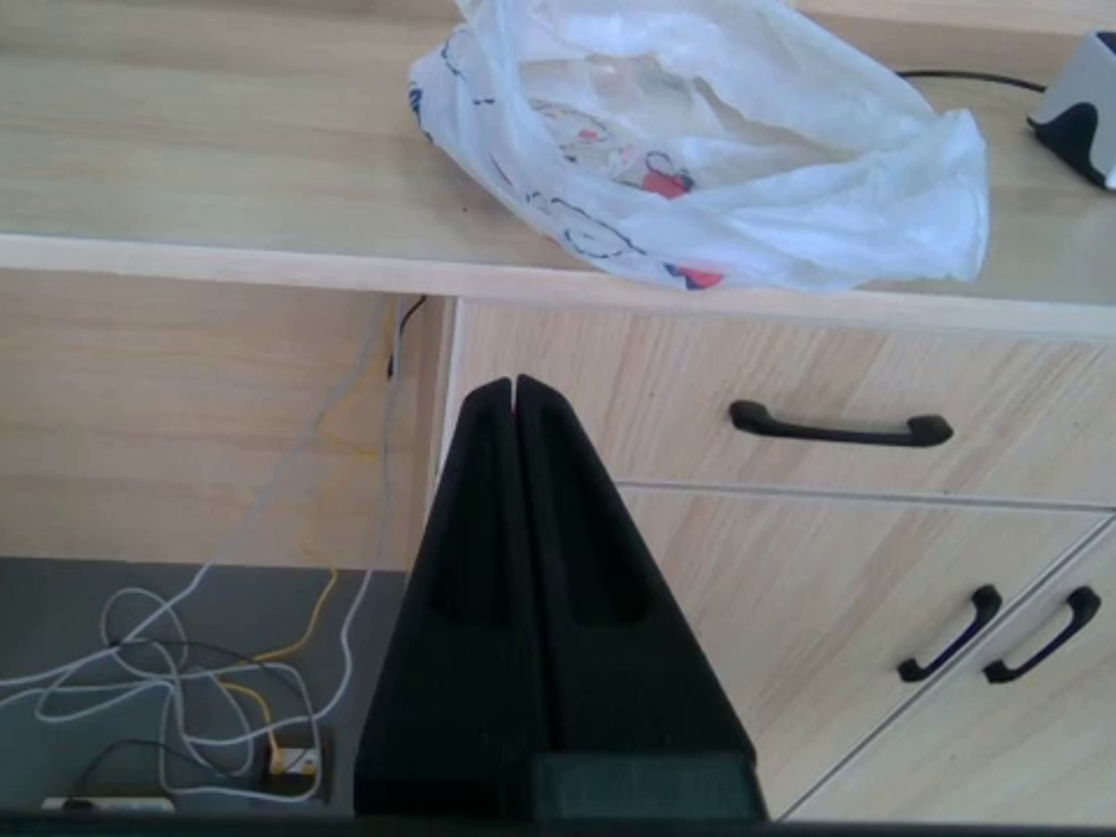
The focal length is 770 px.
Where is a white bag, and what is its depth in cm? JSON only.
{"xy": [680, 129], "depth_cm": 48.3}
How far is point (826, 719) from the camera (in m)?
0.689
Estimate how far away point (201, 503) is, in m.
1.163
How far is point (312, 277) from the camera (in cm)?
35.6
